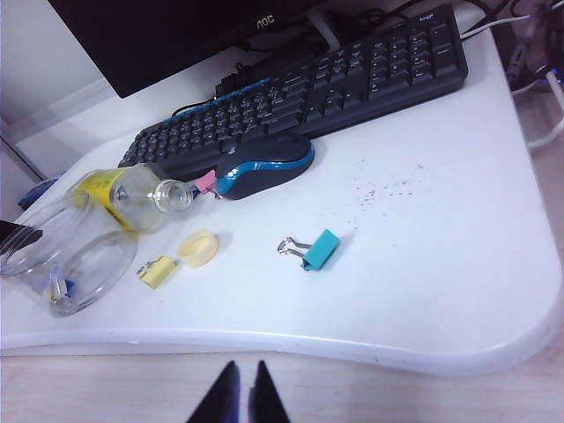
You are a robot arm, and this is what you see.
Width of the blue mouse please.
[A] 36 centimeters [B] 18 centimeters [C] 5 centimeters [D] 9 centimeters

C

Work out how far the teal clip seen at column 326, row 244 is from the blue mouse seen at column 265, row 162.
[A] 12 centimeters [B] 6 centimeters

A

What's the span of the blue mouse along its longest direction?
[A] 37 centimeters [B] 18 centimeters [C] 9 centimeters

C

